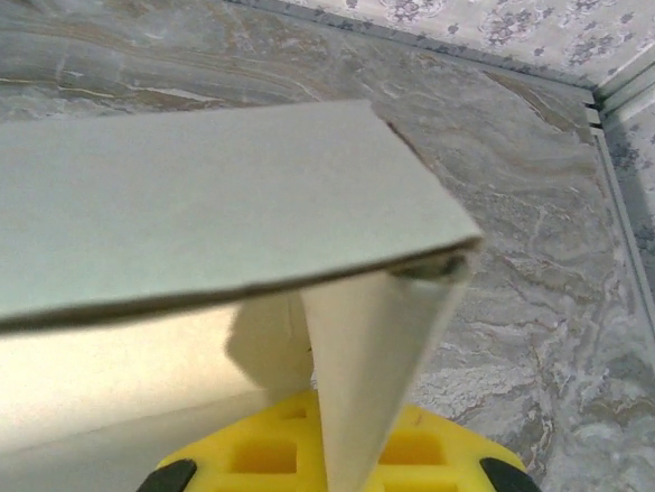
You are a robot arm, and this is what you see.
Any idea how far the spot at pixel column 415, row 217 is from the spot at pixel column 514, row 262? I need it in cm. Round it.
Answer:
39cm
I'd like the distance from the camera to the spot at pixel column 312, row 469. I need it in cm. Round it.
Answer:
6cm
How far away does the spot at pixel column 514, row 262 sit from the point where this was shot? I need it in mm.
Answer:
398mm
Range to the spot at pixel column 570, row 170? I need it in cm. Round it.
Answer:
47cm
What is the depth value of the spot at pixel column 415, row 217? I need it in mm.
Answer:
45mm
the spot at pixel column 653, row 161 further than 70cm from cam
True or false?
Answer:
False
